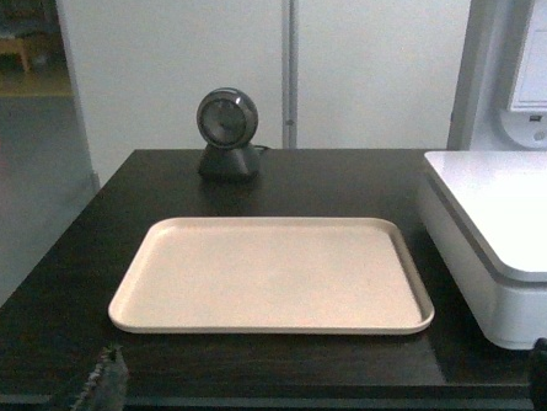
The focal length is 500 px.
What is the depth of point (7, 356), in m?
0.42
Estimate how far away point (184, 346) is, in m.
0.43
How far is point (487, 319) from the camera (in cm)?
39.9
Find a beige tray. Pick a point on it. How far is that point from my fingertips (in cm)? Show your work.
Where the fingertips would meet: pixel (322, 370), depth ≈ 10.0 cm
Beige tray: pixel (332, 276), depth ≈ 52.1 cm
Forward = object depth - fingertip depth = 52.1 - 10.0 = 42.1 cm
Right of the fingertips ≈ 4.7 cm
Down from the fingertips ≈ -0.5 cm
Distance = sqrt(forward^2 + right^2 + down^2) = sqrt(42.1^2 + 4.7^2 + (-0.5)^2) = 42.4 cm
